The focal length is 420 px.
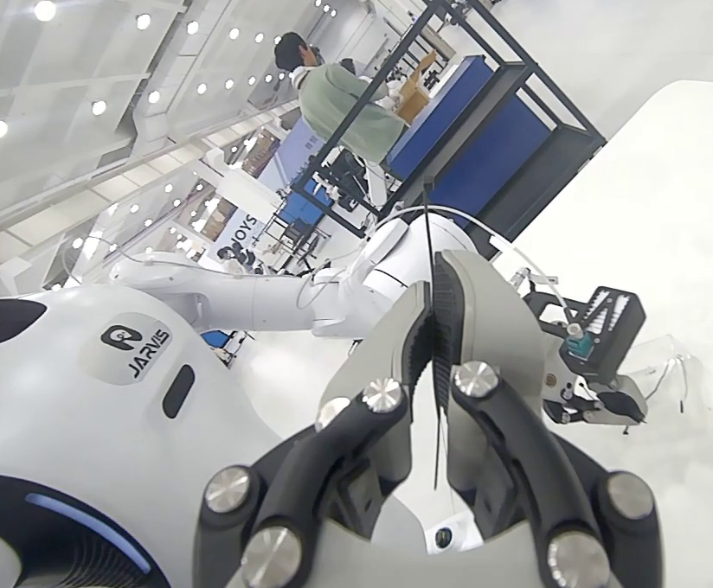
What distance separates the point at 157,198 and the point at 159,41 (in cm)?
191.6

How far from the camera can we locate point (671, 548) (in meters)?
0.321

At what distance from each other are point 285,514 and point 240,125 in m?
6.813

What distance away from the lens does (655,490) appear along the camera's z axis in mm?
358

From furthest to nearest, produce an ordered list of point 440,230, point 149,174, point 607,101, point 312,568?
point 149,174, point 607,101, point 440,230, point 312,568

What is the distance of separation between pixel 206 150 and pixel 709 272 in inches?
254.78

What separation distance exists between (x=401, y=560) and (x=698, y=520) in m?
0.415

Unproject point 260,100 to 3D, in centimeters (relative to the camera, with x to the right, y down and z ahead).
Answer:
(-135.2, -286.3, 622.2)

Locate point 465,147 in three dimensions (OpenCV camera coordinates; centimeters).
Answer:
(37.2, -47.9, 129.3)

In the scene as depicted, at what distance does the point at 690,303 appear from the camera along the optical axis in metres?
0.421

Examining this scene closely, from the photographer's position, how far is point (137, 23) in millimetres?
4378

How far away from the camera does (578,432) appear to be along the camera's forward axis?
1.529 feet

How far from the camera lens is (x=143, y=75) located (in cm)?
502.4

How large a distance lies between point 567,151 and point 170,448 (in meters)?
1.518

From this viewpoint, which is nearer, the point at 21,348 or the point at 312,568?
the point at 312,568

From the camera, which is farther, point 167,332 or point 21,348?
point 167,332

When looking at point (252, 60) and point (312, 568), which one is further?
point (252, 60)

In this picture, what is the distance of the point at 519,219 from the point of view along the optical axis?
144.8 cm

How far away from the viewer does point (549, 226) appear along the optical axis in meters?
0.743

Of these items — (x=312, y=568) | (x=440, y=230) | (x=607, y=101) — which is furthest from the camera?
(x=607, y=101)

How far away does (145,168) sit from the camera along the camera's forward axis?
18.772 feet

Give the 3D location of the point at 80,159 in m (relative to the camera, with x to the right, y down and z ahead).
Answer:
(-3.174, -1.567, 5.109)

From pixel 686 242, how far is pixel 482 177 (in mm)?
1366
